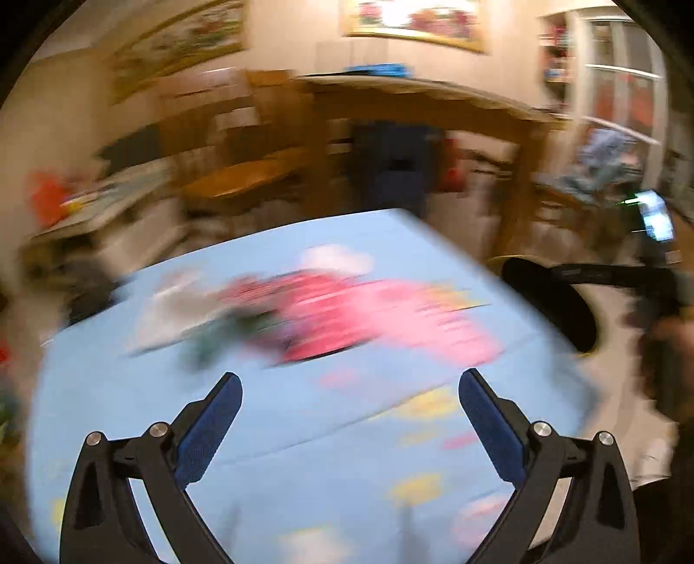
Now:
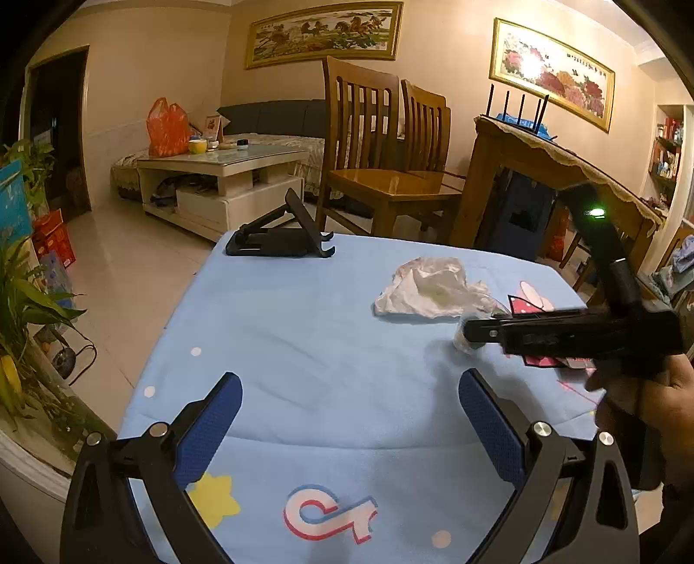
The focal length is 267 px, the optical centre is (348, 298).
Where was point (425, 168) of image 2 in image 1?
[283, 146]
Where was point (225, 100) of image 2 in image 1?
[103, 141]
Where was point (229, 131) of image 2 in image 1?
[110, 172]
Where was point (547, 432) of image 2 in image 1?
on the gripper
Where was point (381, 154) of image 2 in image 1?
[231, 150]
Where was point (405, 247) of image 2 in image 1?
[188, 260]
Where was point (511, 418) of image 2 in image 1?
on the gripper
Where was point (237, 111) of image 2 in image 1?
[112, 150]
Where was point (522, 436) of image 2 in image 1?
on the gripper
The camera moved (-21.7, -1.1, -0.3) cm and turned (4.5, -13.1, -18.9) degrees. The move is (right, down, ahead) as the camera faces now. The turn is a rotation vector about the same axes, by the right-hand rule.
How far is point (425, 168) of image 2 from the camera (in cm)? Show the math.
Match in image 1: (283, 146)
Lens distortion: too large to triangulate
Estimated depth ≈ 132.5 cm
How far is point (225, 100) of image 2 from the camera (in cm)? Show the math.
Match in image 1: (103, 141)
Lens distortion: too large to triangulate
Estimated depth ≈ 240.4 cm
